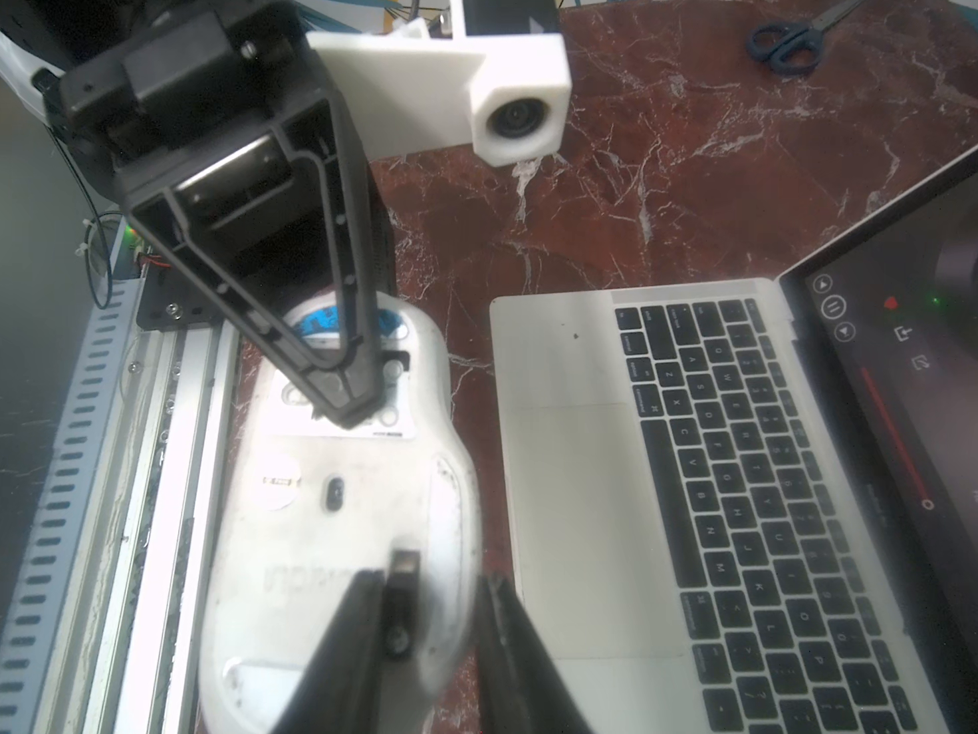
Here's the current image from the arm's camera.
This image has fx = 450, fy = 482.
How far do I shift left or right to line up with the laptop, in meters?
0.228 m to the right

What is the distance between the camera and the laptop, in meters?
0.283 m

